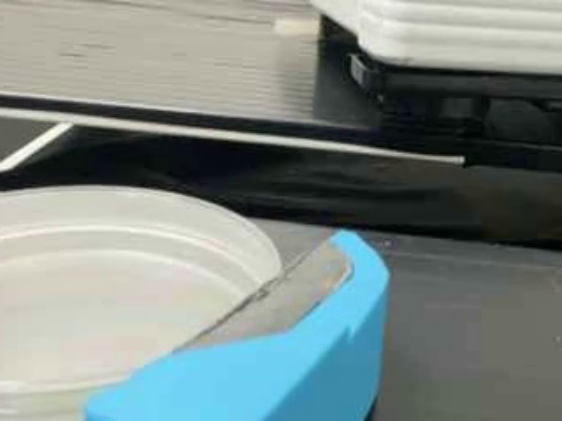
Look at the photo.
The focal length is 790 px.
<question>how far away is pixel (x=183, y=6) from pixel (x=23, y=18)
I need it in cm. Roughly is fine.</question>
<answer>15</answer>
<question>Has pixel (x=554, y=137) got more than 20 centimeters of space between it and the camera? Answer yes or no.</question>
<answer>yes</answer>
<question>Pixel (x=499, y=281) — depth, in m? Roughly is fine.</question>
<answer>0.21</answer>
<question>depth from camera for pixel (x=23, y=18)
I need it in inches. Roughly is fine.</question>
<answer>23</answer>
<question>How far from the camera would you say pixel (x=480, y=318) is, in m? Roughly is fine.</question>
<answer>0.19</answer>
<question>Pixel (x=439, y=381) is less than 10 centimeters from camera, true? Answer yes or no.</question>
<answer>no</answer>
